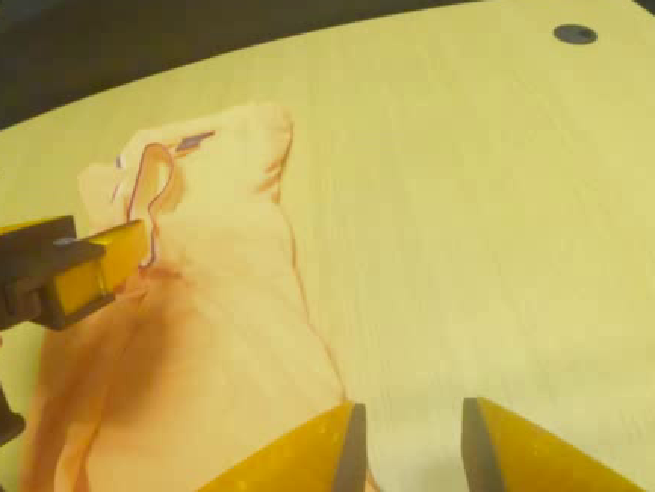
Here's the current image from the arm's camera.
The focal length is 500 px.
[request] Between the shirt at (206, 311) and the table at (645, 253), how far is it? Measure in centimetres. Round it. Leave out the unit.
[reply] 31
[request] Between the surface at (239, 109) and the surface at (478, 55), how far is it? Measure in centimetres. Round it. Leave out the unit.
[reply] 28
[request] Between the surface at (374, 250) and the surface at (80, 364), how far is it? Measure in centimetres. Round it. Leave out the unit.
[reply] 25
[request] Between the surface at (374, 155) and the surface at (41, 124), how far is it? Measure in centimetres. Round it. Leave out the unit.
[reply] 64
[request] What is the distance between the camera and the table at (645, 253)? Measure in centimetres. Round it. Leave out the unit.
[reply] 29
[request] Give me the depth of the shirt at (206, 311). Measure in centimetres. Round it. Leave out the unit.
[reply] 34
